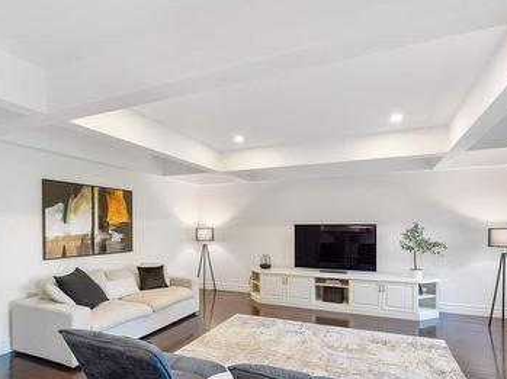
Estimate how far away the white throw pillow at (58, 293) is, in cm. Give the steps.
Endpoints: (46, 279), (69, 305)
Physical size ≈ 38.7 cm
Size in pixels = √((69 − 46)² + (305 − 279)²) = 35 px
Focal length ≈ 310 px
Distance from the camera = focal length × physical size ÷ size in pixels = 310 × 38.7 ÷ 35 = 342.8 cm
